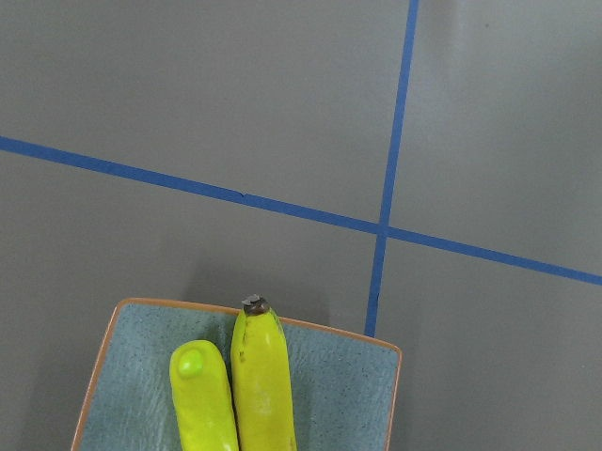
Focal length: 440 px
Input: What distance is pixel [224, 213] from the camera at? Roughly is fine. Tell me briefly.
Output: The photo places pixel [224, 213] at a depth of 37 cm.
Input: What distance is pixel [41, 31] from the camera at? Roughly is fine. Tell me briefly.
Output: The photo places pixel [41, 31] at a depth of 34 cm.
Input: What distance is pixel [261, 23] from the camera at? Roughly is fine. Tell me briefly.
Output: The photo places pixel [261, 23] at a depth of 40 cm.
